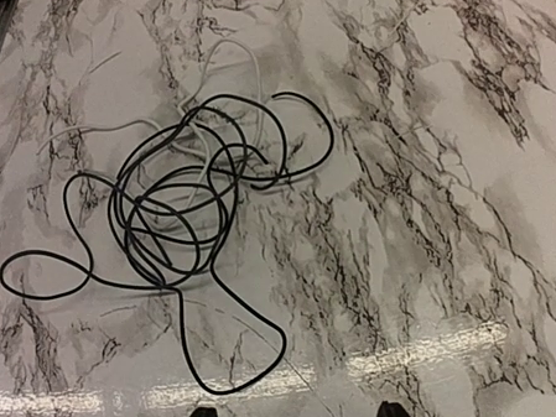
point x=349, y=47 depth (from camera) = 268 mm.
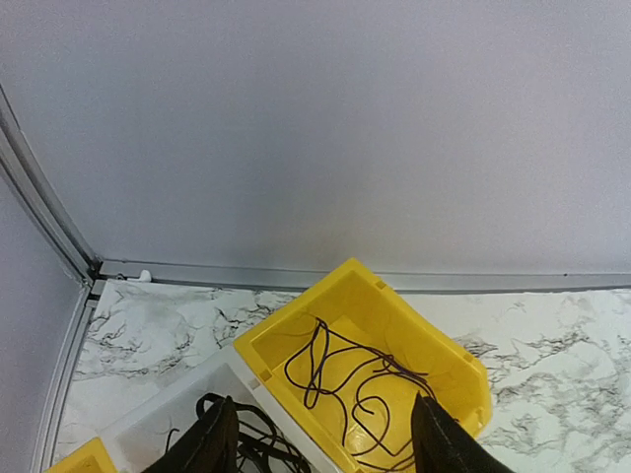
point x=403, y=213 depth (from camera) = 297 mm.
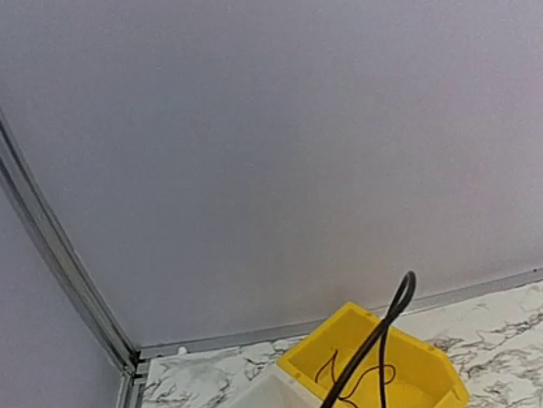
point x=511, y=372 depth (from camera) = 445 mm.
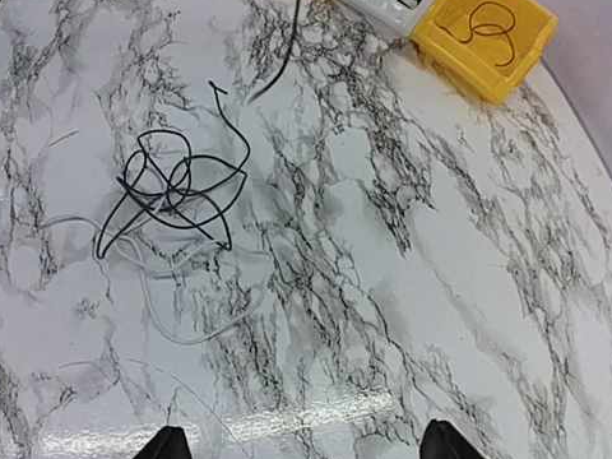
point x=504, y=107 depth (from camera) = 452 mm.
